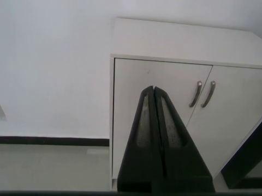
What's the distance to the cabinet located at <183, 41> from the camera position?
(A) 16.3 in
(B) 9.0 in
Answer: A
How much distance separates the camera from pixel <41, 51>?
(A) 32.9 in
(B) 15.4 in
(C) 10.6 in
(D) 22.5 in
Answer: D
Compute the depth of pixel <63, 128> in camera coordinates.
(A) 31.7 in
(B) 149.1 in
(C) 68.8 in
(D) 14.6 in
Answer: A
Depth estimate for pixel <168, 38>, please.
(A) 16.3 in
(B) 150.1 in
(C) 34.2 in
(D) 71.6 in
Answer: A
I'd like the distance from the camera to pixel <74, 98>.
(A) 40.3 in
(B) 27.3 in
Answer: B
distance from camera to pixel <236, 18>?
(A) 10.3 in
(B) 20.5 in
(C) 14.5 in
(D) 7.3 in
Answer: B
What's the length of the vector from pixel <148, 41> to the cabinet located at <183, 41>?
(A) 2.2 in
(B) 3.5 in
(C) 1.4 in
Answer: B
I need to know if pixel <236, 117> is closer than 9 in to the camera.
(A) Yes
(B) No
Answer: B
